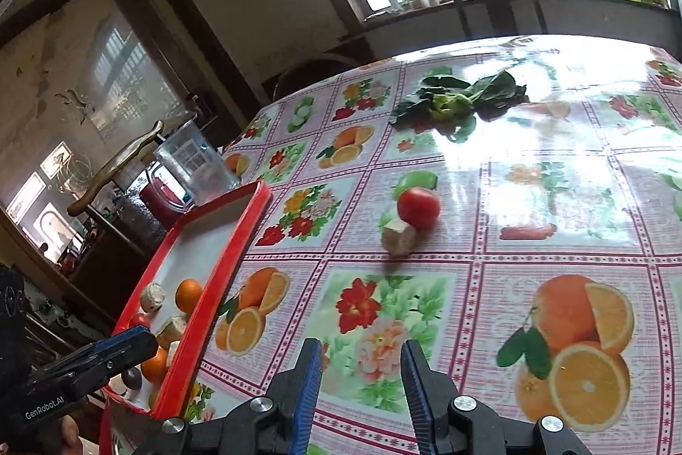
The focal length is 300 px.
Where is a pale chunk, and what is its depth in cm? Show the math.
Location: (398, 237)
Endpoints: (384, 226), (411, 250)
Size in pixels = √((411 - 384)² + (250 - 226)²) = 36 px
Physical size ≈ 2.6 cm
Distance from the camera = focal length · physical size / size in pixels = 300 · 2.6 / 36 = 21.7 cm
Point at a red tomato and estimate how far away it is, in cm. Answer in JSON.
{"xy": [418, 207], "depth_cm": 20.7}
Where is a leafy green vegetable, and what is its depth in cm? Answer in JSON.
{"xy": [456, 103], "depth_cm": 28.3}
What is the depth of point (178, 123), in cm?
121.0
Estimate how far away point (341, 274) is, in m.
0.230
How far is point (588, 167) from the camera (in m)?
0.184
